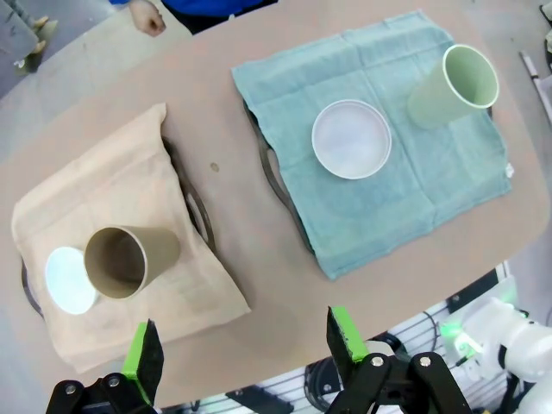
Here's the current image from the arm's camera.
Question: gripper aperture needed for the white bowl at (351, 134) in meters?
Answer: 0.115 meters.

